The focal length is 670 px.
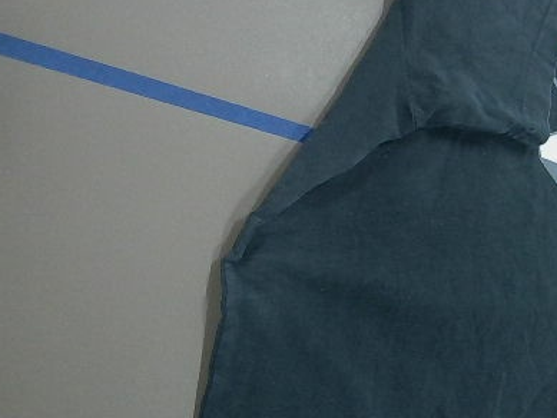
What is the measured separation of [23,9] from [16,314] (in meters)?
0.137

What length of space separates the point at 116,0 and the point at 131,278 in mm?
134

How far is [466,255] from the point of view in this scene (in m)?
0.393

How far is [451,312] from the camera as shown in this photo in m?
0.385

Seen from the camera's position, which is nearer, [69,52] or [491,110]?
[69,52]

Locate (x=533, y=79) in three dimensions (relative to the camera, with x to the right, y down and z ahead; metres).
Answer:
(0.168, -0.085, 0.426)

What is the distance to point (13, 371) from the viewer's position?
0.297 meters

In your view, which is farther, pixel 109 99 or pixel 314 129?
pixel 314 129

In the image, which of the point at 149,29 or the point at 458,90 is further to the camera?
the point at 458,90

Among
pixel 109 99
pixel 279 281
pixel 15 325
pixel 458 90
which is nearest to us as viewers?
pixel 15 325

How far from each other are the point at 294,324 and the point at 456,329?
0.337ft

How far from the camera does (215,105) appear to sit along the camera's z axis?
342mm

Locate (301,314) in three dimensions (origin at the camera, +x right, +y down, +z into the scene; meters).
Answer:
(0.012, 0.054, 0.349)

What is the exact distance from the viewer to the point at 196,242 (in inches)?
13.16

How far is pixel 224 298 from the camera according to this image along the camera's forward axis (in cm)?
33.3

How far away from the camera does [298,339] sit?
0.347 metres

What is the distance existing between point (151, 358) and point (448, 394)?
171 mm

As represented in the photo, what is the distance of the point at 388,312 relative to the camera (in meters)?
0.369

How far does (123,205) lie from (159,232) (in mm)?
21

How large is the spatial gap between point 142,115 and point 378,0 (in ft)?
0.524

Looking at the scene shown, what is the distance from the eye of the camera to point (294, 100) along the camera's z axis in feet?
1.186

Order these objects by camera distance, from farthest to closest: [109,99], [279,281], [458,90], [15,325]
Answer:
[458,90] → [279,281] → [109,99] → [15,325]

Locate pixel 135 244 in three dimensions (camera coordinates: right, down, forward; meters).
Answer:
(-0.067, 0.016, 0.322)
